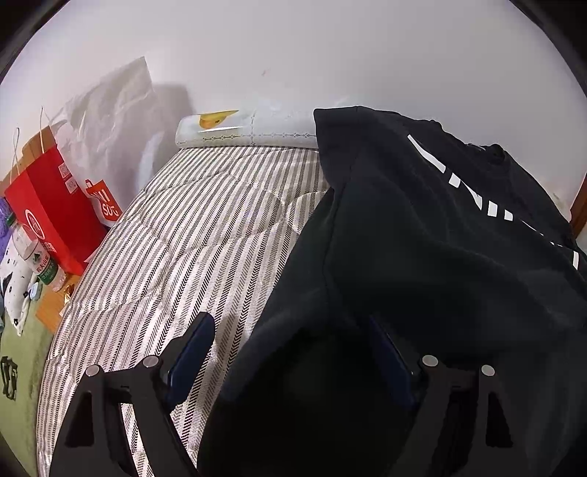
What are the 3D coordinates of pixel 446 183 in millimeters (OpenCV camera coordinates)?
(154, -70, 179)

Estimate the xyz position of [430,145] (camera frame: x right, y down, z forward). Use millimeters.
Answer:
(178, -139, 226)

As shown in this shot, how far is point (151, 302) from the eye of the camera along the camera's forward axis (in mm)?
132

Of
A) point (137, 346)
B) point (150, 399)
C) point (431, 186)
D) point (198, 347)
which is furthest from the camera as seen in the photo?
point (431, 186)

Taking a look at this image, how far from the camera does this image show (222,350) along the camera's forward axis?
11.6 centimetres

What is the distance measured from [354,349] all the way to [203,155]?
28.2 centimetres

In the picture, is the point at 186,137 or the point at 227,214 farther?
the point at 186,137

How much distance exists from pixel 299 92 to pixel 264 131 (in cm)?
10.0

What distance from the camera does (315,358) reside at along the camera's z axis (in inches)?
4.32

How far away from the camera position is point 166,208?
196 mm

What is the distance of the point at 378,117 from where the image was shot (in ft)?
0.644

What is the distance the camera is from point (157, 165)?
295 mm

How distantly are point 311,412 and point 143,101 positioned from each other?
1.346 feet

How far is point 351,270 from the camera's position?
0.122 metres

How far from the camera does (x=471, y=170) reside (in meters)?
0.223

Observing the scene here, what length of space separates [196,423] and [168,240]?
141 mm
